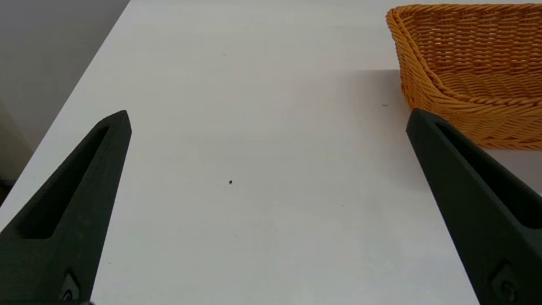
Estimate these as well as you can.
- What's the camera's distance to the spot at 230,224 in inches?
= 13.1
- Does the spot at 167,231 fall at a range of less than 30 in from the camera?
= yes
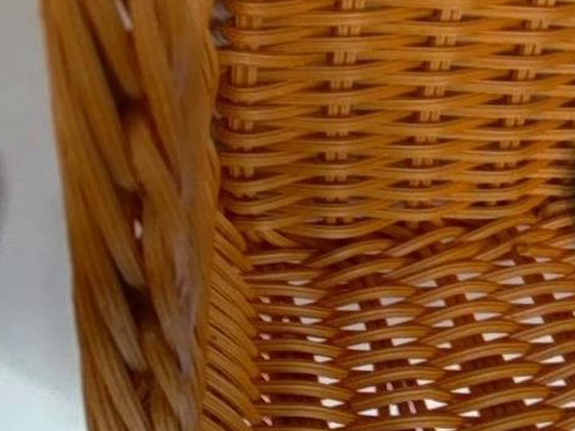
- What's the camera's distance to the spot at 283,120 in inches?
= 7.2
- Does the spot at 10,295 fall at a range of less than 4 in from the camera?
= no
